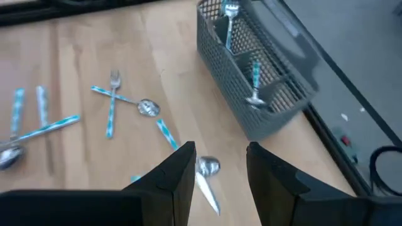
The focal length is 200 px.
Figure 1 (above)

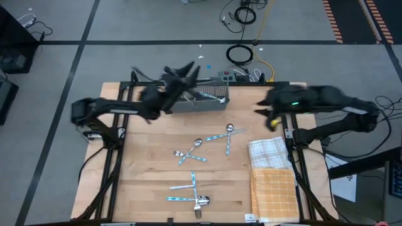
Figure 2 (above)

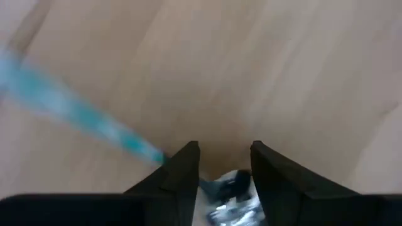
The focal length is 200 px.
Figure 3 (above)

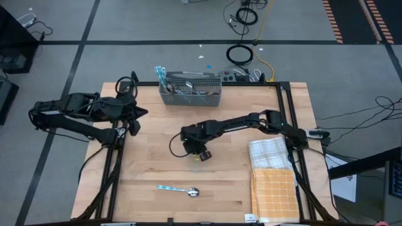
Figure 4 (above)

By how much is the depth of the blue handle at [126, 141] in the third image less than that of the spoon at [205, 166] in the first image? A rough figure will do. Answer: 0.32 m.
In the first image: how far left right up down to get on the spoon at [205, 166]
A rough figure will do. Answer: 0.00 m to the left, then 0.19 m down.
